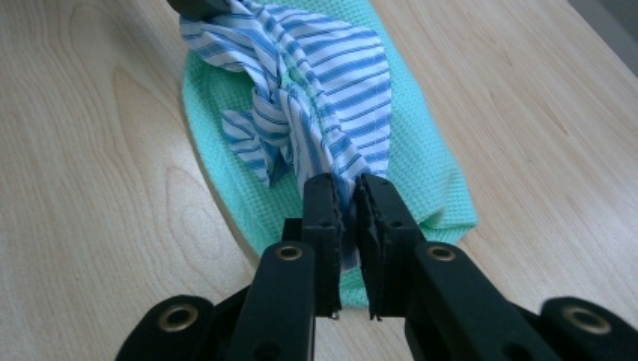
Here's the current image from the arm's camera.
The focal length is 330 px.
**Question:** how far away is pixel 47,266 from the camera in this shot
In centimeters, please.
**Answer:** Somewhere near 11.3 cm.

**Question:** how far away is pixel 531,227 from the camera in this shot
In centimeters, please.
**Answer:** Somewhere near 20.1 cm.

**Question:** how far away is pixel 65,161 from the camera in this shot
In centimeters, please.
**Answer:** Somewhere near 12.8 cm.

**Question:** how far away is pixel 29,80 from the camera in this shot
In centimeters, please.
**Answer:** Somewhere near 13.6 cm.

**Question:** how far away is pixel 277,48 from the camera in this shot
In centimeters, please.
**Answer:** Somewhere near 12.0 cm.

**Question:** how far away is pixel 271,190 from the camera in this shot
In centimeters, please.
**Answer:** Somewhere near 15.1 cm.

